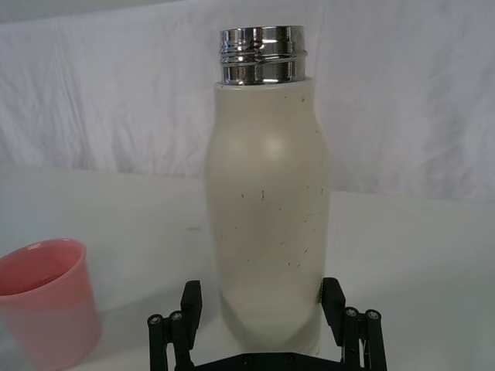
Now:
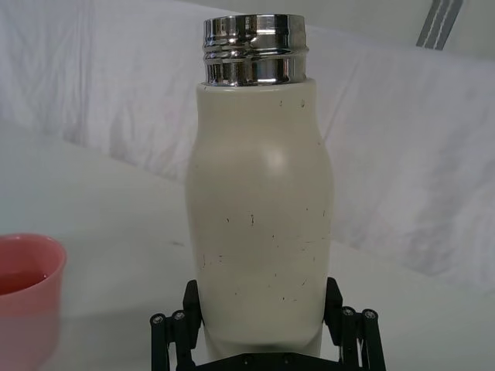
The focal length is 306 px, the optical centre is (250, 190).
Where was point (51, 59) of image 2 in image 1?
[42, 97]
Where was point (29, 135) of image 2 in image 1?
[41, 172]
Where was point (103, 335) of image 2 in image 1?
[139, 319]
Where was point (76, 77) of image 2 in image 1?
[68, 107]
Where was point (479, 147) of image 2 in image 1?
[467, 59]
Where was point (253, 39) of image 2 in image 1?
moved
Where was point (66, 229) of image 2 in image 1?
[89, 241]
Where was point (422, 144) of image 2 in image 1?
[409, 74]
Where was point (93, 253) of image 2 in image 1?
[117, 255]
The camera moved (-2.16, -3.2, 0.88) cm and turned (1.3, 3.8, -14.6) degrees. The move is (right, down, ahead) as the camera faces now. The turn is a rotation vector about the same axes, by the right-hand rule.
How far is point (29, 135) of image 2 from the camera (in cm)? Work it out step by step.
Same point in image 1: (41, 172)
Lens distortion: small
With the camera's turn undone = (41, 172) rotated by (-1.3, -3.8, 14.6) degrees = (22, 121)
Disparity in y = 121 - 135 = -14 px
Pixels from centre = 121 - 190 = -69 px
Depth = (focal length * move down - pixels from centre * move ahead) / disparity = (306 * (-3.2) - (-69) * 0.88) / (-14) = (-979.2 - (-60.72)) / (-14) = -918.48 / (-14) = 65.6 cm
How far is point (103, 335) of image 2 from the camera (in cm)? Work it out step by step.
Same point in image 1: (139, 319)
Lens distortion: small
With the camera's turn undone = (139, 319) rotated by (-1.3, -3.8, 14.6) degrees = (83, 295)
Disparity in y = 295 - 335 = -40 px
Pixels from centre = 295 - 190 = 105 px
Depth = (focal length * move down - pixels from centre * move ahead) / disparity = (306 * (-3.2) - 105 * 0.88) / (-40) = (-979.2 - 92.4) / (-40) = -1071.6 / (-40) = 26.8 cm
